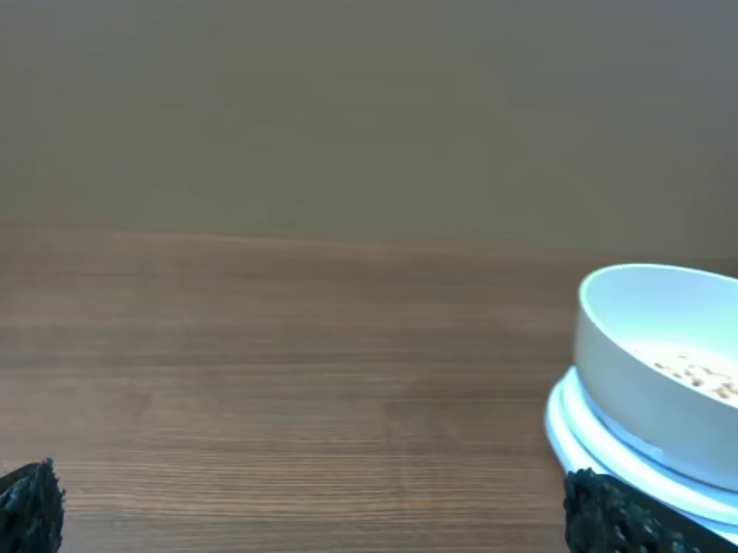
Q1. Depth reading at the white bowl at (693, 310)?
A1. 37.3 centimeters

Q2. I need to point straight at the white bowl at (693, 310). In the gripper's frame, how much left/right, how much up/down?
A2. right 25.2 centimeters; down 9.6 centimeters

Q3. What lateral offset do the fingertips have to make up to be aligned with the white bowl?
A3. right 25.2 centimeters

